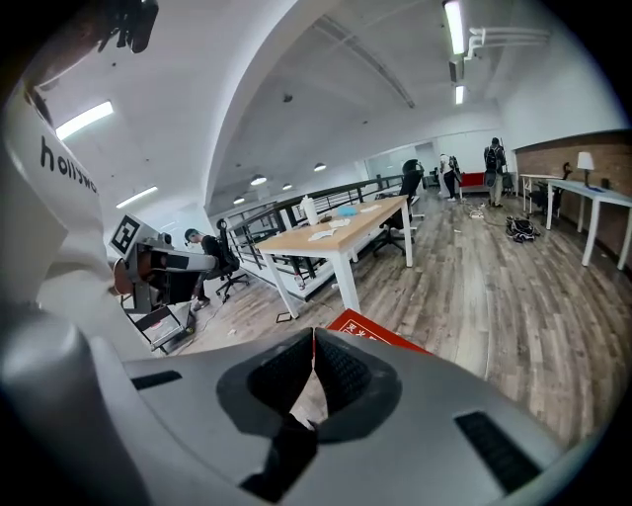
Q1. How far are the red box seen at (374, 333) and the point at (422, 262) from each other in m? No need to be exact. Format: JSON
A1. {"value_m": 1.5}

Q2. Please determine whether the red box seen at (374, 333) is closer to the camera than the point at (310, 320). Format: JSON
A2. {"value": true}

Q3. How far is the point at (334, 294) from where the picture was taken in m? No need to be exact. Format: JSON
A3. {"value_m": 1.5}

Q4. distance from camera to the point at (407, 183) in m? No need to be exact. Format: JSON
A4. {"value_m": 1.3}

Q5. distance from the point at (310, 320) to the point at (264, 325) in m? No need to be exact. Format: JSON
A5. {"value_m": 0.5}

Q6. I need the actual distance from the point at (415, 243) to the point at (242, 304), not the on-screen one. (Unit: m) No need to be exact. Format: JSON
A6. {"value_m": 2.5}

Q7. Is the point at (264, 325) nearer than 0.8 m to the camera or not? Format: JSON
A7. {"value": false}

